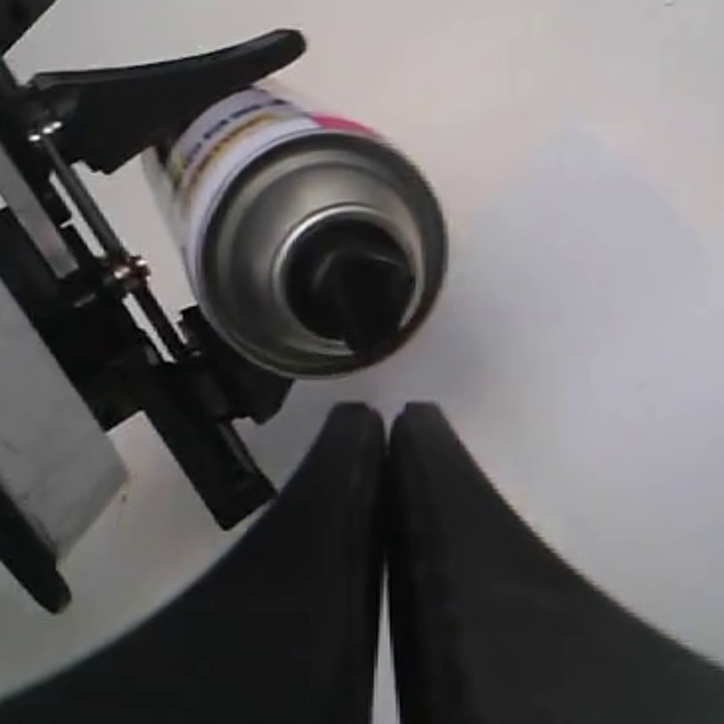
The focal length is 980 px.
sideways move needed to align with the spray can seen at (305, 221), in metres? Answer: Close to 0.015 m left.
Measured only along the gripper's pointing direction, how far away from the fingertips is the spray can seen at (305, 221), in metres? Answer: 0.108 m more.
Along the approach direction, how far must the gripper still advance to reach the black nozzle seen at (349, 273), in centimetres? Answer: Something like 9.4 cm.
